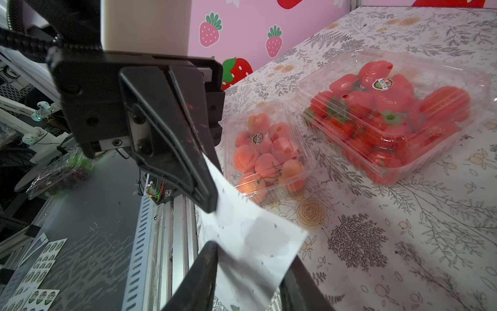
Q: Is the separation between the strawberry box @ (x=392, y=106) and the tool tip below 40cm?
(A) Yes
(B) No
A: A
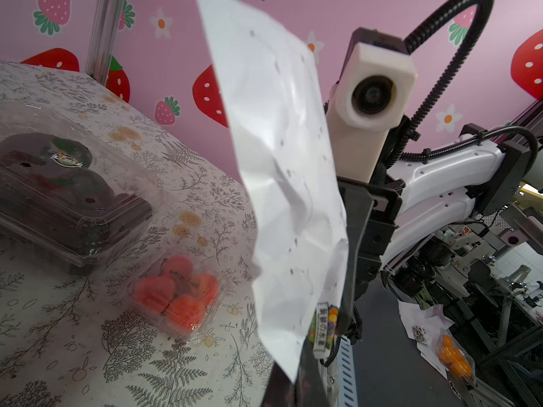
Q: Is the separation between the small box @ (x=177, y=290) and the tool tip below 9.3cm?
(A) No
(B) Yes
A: A
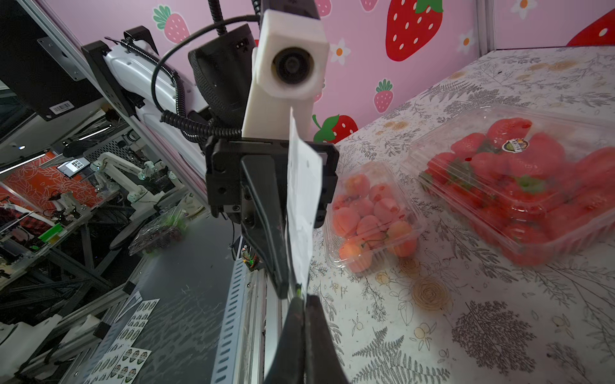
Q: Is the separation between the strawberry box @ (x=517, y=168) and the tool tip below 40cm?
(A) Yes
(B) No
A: A
